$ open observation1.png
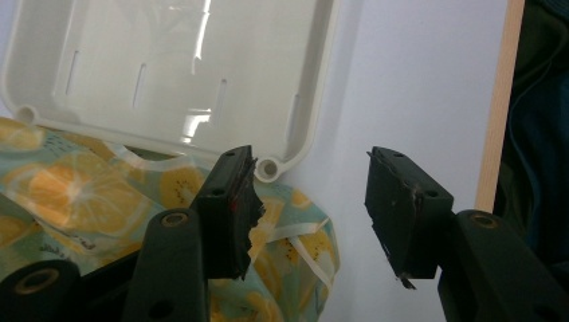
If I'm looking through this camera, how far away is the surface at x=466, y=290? 6.3 centimetres
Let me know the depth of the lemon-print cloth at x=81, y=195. 11.4 centimetres
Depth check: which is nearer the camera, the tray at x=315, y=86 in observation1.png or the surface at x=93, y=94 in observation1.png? the tray at x=315, y=86 in observation1.png
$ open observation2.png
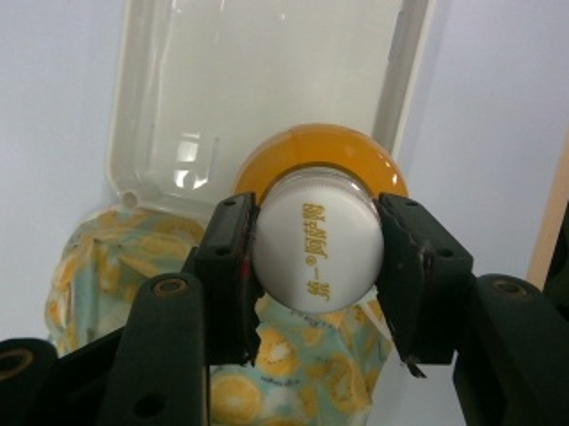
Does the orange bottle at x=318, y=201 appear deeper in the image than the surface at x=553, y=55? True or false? false
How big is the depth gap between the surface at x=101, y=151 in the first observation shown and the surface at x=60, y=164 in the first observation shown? 6.0 centimetres
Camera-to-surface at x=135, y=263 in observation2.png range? 21.4 centimetres
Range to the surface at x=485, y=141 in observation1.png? 21.2 centimetres
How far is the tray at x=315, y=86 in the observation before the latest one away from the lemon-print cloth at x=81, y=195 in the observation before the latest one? 13.7 centimetres
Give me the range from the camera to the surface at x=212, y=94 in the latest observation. 29.9 centimetres
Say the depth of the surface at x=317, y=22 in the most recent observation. 28.5 centimetres
